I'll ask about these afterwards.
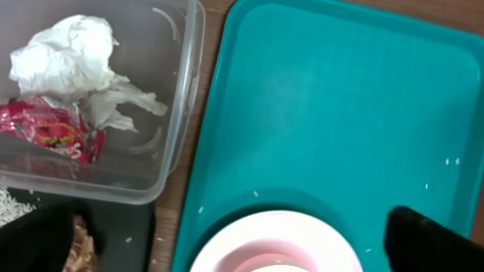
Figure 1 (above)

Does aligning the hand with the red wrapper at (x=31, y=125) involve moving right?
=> No.
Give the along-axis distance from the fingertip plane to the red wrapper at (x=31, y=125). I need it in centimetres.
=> 18.2 cm.
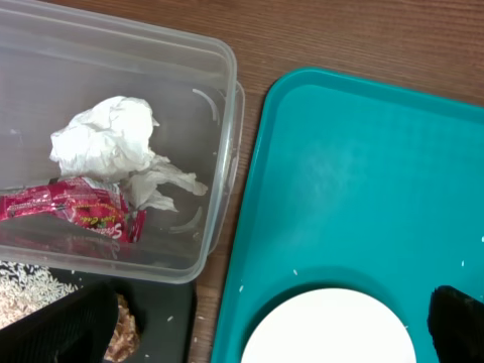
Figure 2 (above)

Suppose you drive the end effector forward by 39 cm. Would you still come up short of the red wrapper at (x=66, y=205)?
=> No.
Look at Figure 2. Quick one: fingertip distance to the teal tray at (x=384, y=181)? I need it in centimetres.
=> 29.1 cm.
